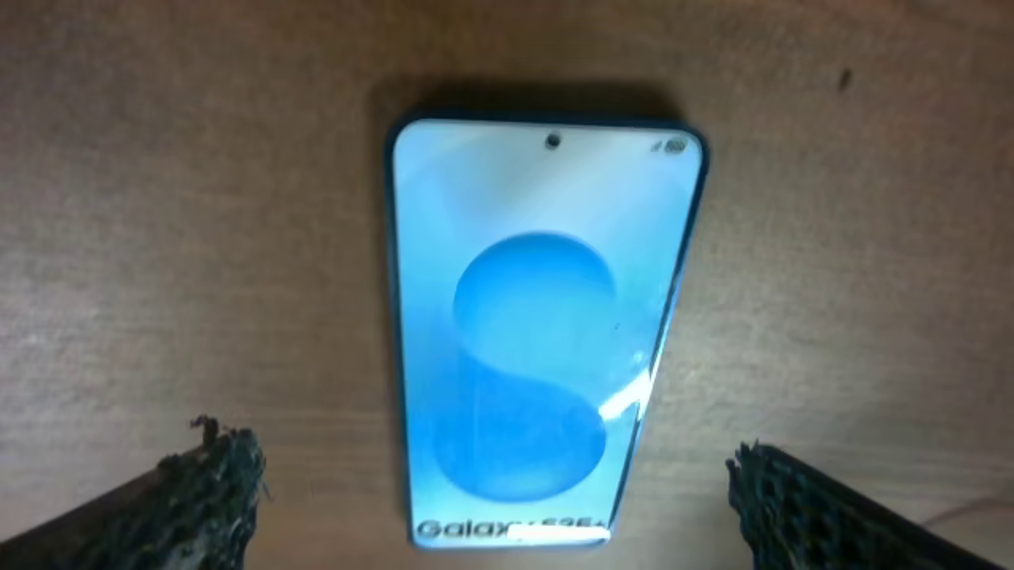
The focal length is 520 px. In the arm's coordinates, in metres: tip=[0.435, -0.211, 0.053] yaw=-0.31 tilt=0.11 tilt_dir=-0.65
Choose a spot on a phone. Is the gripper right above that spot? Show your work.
Phone: pixel (544, 203)
Where the gripper would land: (484, 318)
Gap right in the image: about 0.015 m
Gap up in the image: about 0.033 m
Image right, in the arm's axes = (cos(yaw), sin(yaw)) = (cos(-0.31), sin(-0.31)) = (0.952, -0.305)
Image up, in the arm's axes = (-sin(yaw), cos(yaw)) = (0.305, 0.952)
Move = gap right * image right + gap up * image up = 0.015 * (0.952, -0.305) + 0.033 * (0.305, 0.952) = (0.024, 0.027) m
New position = tip + move = (0.435, -0.211) + (0.024, 0.027) = (0.459, -0.184) m
Distance to move = sqrt(0.024^2 + 0.027^2) = 0.036 m
Lined up (within 0.02 m)? 0.036 >= 0.02, so no
